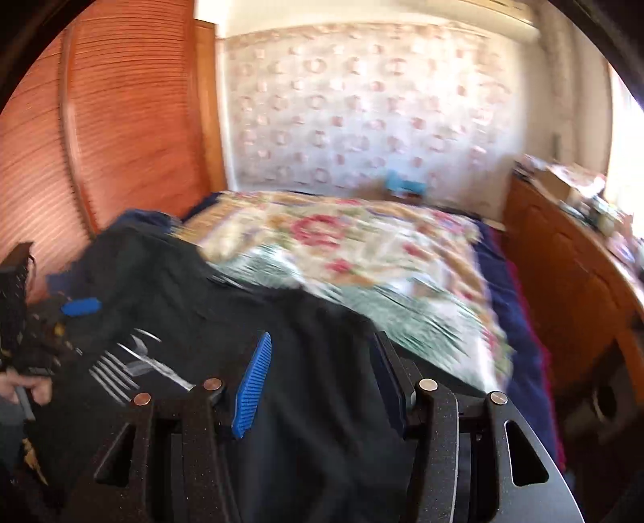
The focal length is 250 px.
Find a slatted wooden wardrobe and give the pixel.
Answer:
(121, 121)

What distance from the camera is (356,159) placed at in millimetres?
1787

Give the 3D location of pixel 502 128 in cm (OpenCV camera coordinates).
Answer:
(137.6, -111.1, 125.0)

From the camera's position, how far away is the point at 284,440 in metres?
0.202

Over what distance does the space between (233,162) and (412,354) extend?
228.9 centimetres

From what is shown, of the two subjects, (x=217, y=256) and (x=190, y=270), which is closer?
(x=190, y=270)

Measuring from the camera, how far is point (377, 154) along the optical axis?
1.719 meters

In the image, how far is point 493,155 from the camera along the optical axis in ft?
4.597

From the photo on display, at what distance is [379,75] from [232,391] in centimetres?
200.6

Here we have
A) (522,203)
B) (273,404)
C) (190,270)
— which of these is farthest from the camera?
(522,203)

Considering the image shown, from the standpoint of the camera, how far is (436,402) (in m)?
0.063

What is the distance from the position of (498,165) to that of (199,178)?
6.735 feet

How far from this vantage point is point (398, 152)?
1.658 metres

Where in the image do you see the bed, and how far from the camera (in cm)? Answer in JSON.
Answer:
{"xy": [362, 250], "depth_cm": 93.4}

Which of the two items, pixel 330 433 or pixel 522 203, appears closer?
pixel 330 433

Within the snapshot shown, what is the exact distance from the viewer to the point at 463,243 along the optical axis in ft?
3.242

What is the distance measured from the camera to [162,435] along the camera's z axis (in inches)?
2.04

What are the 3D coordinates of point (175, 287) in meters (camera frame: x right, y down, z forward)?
(-0.221, 0.015, 0.347)

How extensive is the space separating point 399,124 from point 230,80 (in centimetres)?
144.0
